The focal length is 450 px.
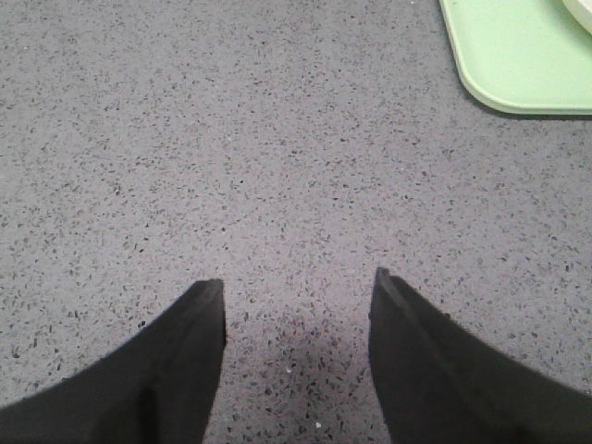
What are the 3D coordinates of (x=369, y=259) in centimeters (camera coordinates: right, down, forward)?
(3.8, 3.0, 23.8)

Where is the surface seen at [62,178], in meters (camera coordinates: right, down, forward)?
(-0.132, -0.013, 0.258)

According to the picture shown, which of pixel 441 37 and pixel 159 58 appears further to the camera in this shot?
pixel 441 37

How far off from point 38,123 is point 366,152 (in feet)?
0.66

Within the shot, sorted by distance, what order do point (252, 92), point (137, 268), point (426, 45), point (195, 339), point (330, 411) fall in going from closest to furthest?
point (195, 339) < point (330, 411) < point (137, 268) < point (252, 92) < point (426, 45)

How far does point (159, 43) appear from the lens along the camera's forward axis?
0.32 meters

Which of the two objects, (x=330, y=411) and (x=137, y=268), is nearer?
(x=330, y=411)

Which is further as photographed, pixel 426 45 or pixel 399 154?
pixel 426 45

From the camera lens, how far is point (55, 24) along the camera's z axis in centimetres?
32.5

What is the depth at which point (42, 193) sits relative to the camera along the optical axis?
0.829 ft

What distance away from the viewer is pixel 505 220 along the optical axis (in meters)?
0.25

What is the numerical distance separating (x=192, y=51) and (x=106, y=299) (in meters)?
0.18

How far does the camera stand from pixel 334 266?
235mm

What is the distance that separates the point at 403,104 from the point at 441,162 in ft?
0.16

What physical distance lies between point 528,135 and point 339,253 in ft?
0.49

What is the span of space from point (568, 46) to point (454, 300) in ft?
0.73

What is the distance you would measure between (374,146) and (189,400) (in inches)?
8.43

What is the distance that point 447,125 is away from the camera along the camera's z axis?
0.947 ft

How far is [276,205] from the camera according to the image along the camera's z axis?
0.25 m

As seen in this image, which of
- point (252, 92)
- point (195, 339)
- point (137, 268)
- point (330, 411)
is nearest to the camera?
point (195, 339)

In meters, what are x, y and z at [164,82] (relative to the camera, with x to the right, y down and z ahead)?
(-0.087, -0.078, 0.298)

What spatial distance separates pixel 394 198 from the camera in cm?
25.8

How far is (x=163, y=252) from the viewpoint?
236 mm
